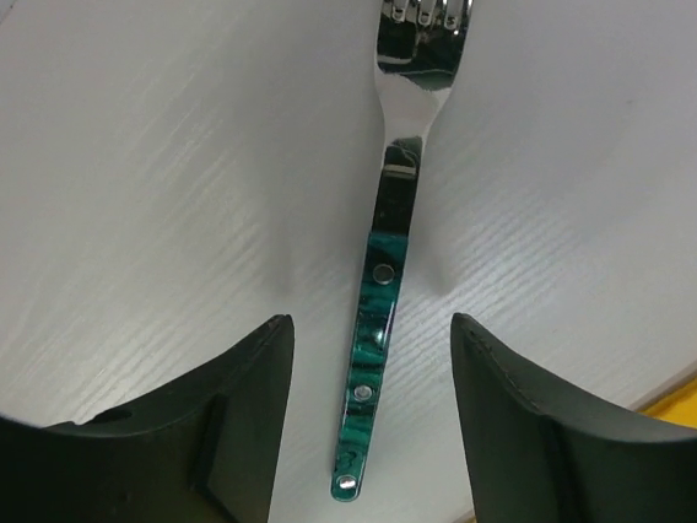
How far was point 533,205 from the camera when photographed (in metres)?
0.15

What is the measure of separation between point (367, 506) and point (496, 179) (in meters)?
0.14

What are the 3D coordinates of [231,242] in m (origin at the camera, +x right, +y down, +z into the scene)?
(-0.038, -0.006, 0.156)

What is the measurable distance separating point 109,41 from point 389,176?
86 mm

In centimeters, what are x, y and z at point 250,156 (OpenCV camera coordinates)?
(-2.9, -3.1, 14.5)

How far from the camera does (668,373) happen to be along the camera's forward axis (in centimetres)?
16.9

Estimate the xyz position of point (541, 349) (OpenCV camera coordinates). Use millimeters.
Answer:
(69, 31, 167)

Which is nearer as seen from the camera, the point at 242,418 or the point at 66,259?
the point at 242,418

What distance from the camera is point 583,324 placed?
0.533 ft

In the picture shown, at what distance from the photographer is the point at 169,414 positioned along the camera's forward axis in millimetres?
77

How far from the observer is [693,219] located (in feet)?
0.48

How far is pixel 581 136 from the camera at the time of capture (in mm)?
138

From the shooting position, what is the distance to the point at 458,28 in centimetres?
12.5

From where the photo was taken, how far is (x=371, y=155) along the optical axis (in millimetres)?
143

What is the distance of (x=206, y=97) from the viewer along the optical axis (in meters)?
0.14

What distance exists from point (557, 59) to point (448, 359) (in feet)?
0.33

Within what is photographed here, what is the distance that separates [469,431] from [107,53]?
142 mm

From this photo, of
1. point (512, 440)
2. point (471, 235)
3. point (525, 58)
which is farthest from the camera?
point (471, 235)

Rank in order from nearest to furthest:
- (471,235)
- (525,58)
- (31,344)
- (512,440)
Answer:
(512,440)
(525,58)
(471,235)
(31,344)

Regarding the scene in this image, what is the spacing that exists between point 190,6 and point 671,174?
148 millimetres

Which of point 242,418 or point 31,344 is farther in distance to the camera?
point 31,344

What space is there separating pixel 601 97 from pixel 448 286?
7.2cm
